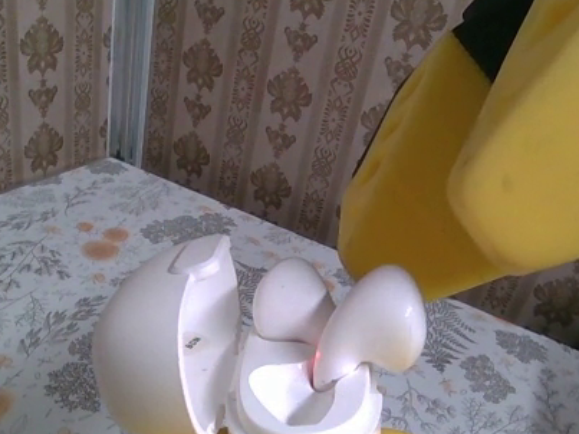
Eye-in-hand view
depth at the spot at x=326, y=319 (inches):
3.4
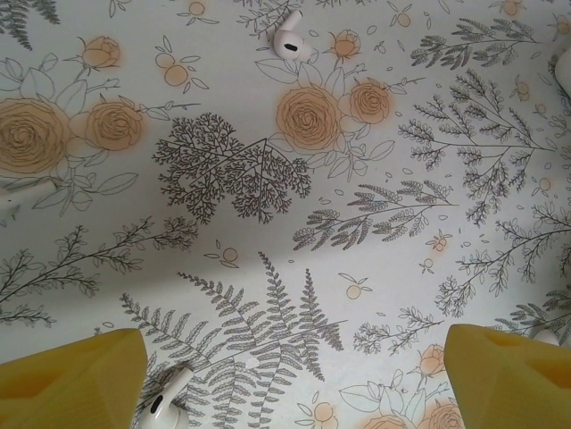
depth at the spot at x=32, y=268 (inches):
6.5
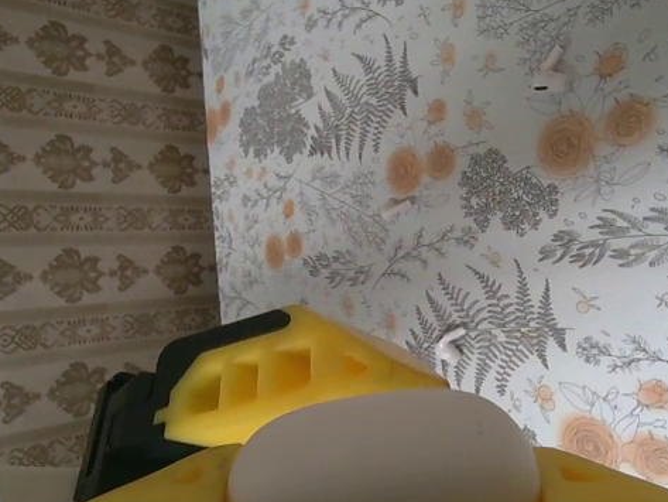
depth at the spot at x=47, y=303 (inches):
27.1
